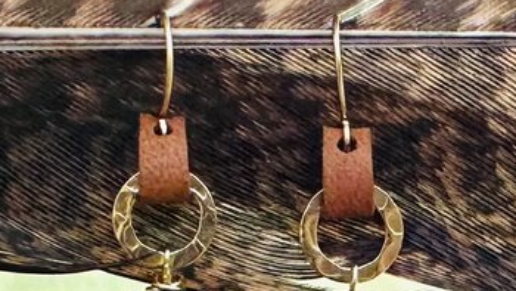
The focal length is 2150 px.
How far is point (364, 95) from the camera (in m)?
0.21
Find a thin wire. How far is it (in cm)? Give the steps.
Position in the image: (341, 81)
Edge pixels: (336, 14), (347, 149)
Apparent size = √((347 − 336)² + (149 − 14)²) = 135 px
Physical size ≈ 1.3 cm
Depth = focal length × physical size / apparent size = 2150 × 1.3 / 135 = 20.7 cm
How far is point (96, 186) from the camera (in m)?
0.22
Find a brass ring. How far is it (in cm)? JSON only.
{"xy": [165, 254], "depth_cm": 20.4}
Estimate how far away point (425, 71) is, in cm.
21.4
